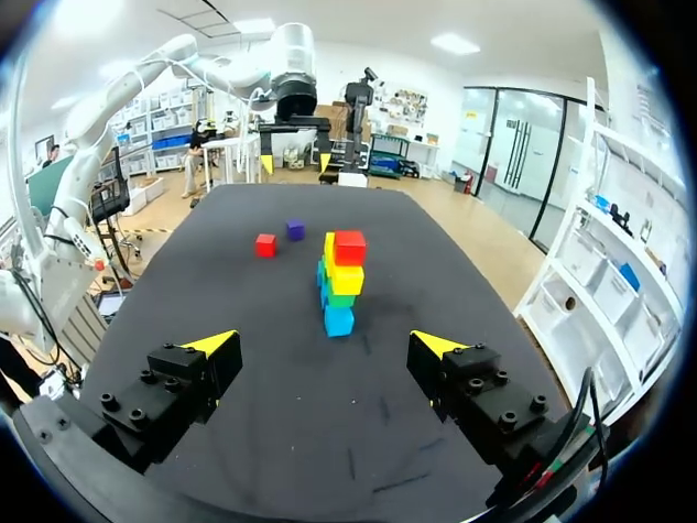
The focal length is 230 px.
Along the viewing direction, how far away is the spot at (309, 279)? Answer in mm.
371 mm.

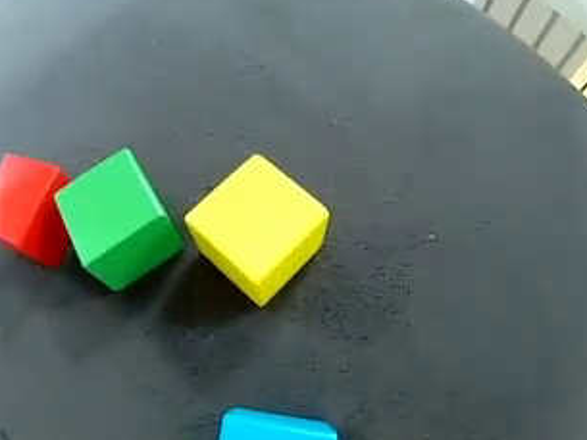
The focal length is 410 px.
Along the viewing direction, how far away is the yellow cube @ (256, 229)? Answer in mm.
114 mm.

